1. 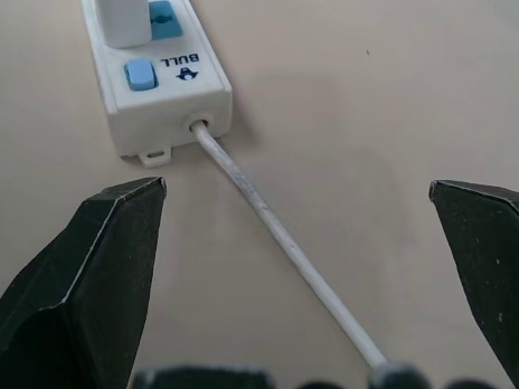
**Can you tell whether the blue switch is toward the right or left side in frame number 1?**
Left

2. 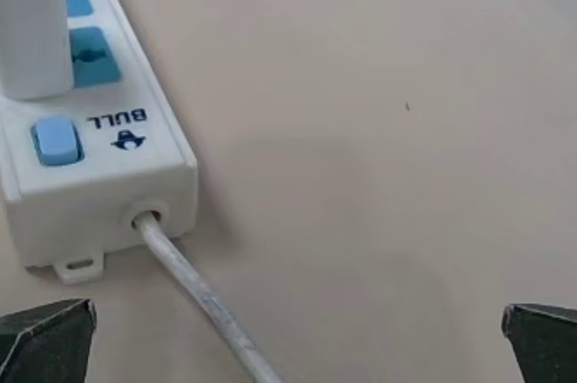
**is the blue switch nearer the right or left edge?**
Left

